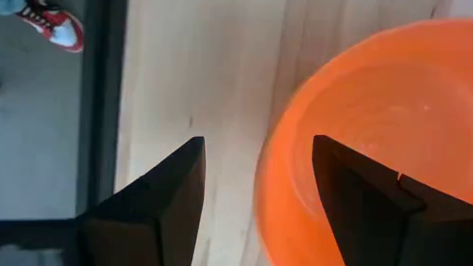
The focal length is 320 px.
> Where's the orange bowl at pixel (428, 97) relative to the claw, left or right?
Right
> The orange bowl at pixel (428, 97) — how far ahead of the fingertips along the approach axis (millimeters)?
Roughly 36 millimetres
